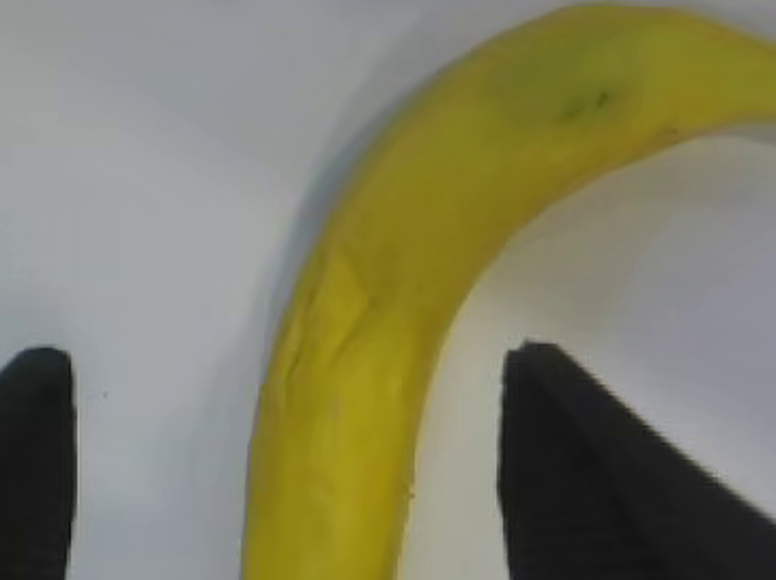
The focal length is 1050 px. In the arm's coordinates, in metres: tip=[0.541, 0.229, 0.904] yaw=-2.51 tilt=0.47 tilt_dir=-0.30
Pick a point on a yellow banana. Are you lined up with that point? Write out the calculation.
Yellow banana: at (437, 245)
Going straight down, the gripper lands at: (414, 308)
Error right in the picture ≈ 0.004 m
Error up in the picture ≈ 0.013 m
Picture right, in the arm's axes = (cos(yaw), sin(yaw)) = (cos(-2.51), sin(-2.51)) = (-0.807, -0.590)
Picture up, in the arm's axes = (-sin(yaw), cos(yaw)) = (0.590, -0.807)
Move = error right × picture right + error up × picture up = 0.004 × (-0.807, -0.590) + 0.013 × (0.590, -0.807) = (0.004, -0.013) m
Target = tip + move = (0.541, 0.229) + (0.004, -0.013) = (0.545, 0.216) m
Length of the move = √(0.004² + (-0.013)²) = 0.014 m
Lined up (within 0.02 m)? 0.014 < 0.02, so yes
